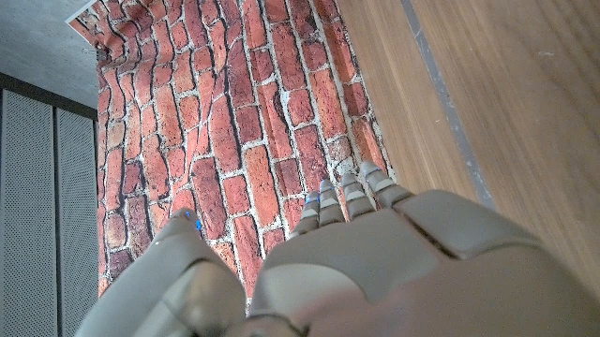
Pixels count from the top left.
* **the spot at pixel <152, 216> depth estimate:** 23.4 inches.
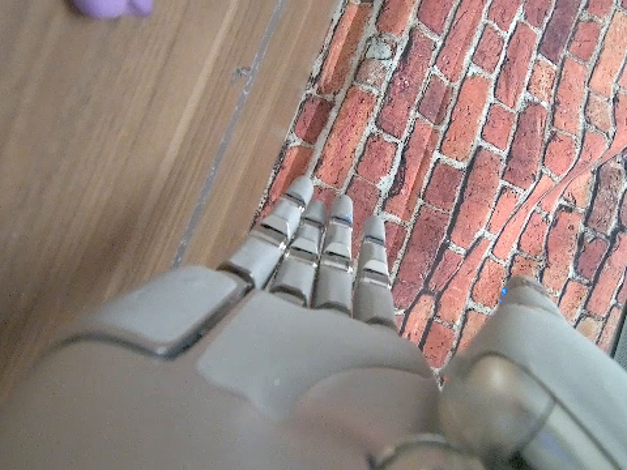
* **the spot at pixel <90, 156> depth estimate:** 5.9 inches.
